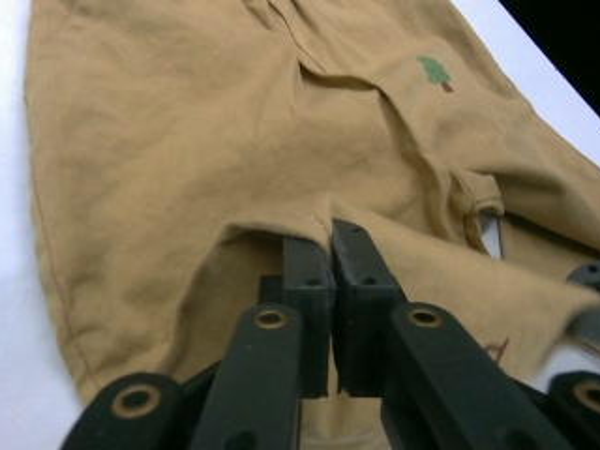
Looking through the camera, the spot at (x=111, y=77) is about seventeen centimetres away.
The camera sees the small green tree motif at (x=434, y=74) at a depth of twenty-five centimetres.
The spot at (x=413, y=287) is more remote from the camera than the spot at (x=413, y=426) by three centimetres.
